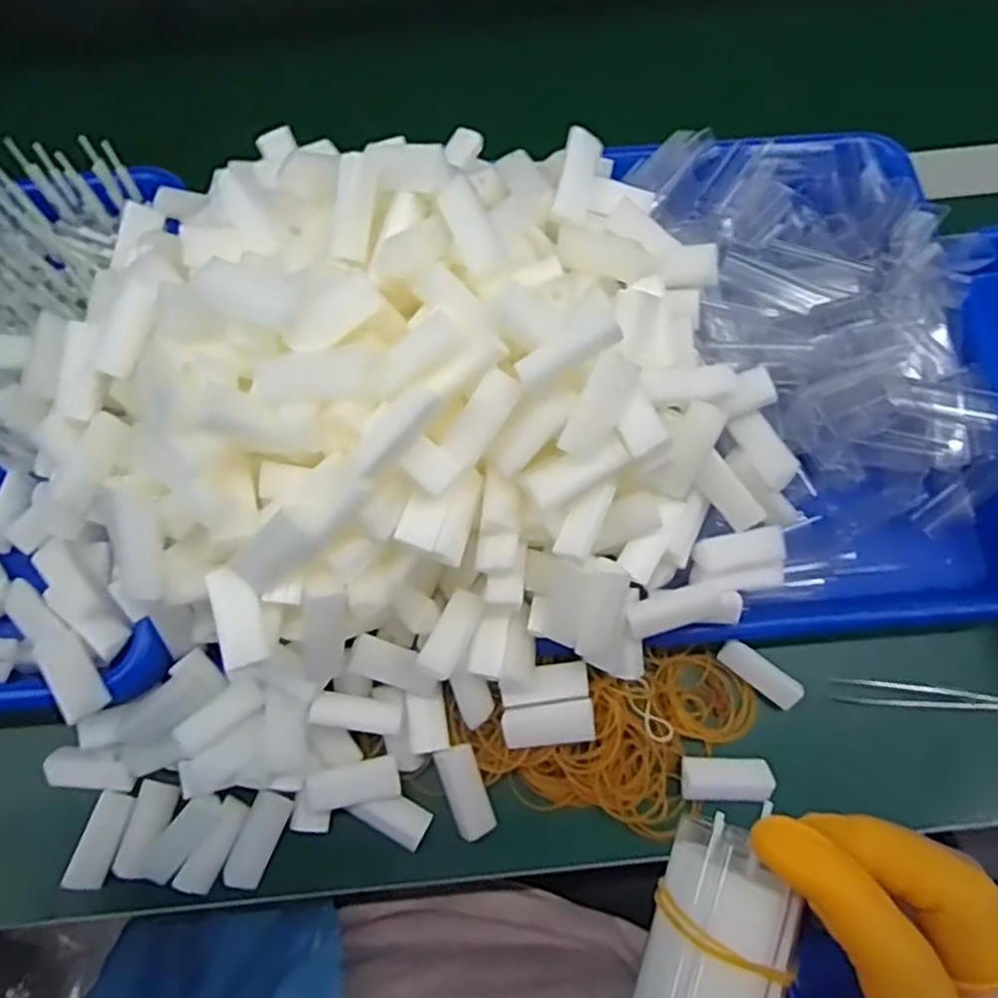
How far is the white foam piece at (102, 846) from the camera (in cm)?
37.5
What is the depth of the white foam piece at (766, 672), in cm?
39.4
